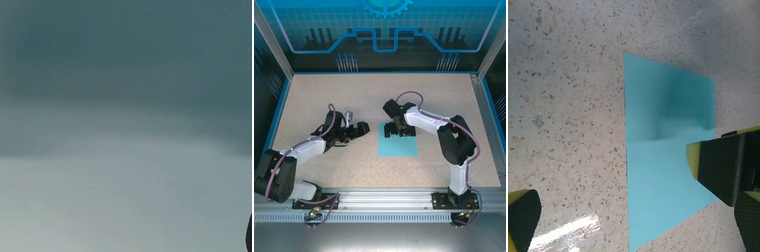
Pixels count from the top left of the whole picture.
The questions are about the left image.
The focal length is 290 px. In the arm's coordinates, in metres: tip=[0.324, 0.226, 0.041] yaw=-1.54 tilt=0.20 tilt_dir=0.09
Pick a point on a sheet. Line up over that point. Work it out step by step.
Sheet: at (105, 185)
Where the gripper would land: (111, 184)
Offset right in the image ≈ -0.002 m
Offset up in the image ≈ -0.001 m
Image right, in the arm's axes = (cos(yaw), sin(yaw)) = (cos(-1.54), sin(-1.54)) = (0.031, -1.000)
Image up, in the arm's axes = (-sin(yaw), cos(yaw)) = (1.000, 0.031)
Move = offset right × image right + offset up × image up = -0.002 × (0.031, -1.000) + (-0.001) × (1.000, 0.031) = (-0.001, 0.002) m
Goal = tip + move = (0.324, 0.226) + (-0.001, 0.002) = (0.323, 0.228) m
Distance to move = √((-0.001)² + 0.002²) = 0.002 m
Lined up before moving (within 0.02 m)? 0.002 < 0.02, so yes
